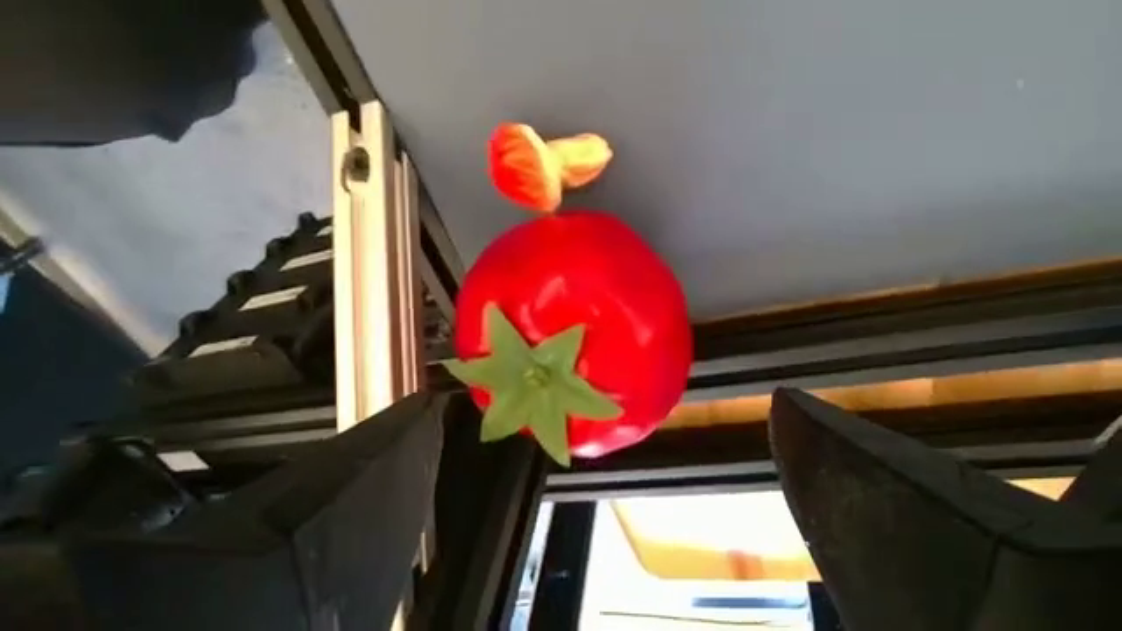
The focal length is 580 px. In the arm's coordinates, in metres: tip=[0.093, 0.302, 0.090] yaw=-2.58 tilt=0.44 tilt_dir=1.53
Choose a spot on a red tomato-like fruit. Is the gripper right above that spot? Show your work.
Red tomato-like fruit: pixel (582, 333)
Spot straight below the gripper: (675, 186)
Offset right in the picture ≈ -0.014 m
Offset up in the picture ≈ -0.011 m
Picture right, in the arm's axes = (cos(yaw), sin(yaw)) = (cos(-2.58), sin(-2.58)) = (-0.846, -0.533)
Picture up, in the arm's axes = (-sin(yaw), cos(yaw)) = (0.533, -0.846)
Move = offset right × picture right + offset up × picture up = -0.014 × (-0.846, -0.533) + (-0.011) × (0.533, -0.846) = (0.006, 0.017) m
New position = tip + move = (0.093, 0.302) + (0.006, 0.017) = (0.099, 0.319) m
Distance to move = √(0.006² + 0.017²) = 0.018 m
Lined up (within 0.02 m)? 0.018 < 0.02, so yes
